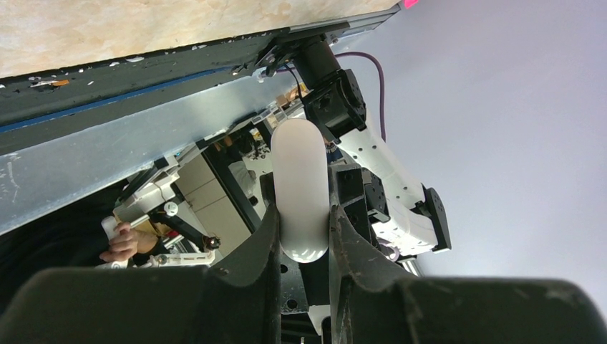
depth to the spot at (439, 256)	35 inches
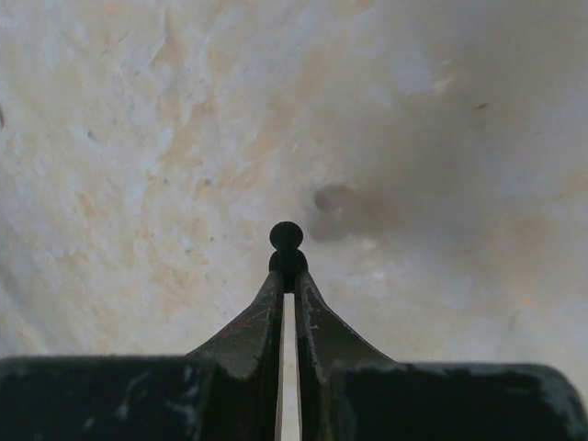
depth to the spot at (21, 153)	11 inches
